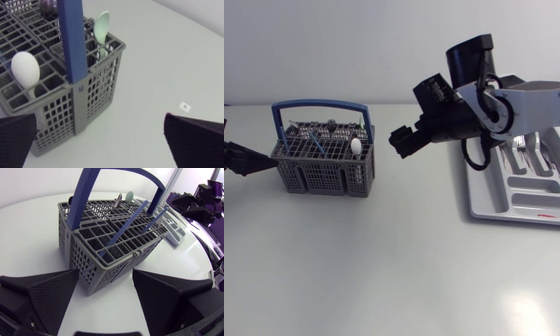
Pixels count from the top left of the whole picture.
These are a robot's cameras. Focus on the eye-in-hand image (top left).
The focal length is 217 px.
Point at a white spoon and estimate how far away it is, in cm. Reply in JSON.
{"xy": [25, 69], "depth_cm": 18.3}
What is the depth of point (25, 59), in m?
0.18
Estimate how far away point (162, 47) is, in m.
0.44
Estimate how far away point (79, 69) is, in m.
0.20
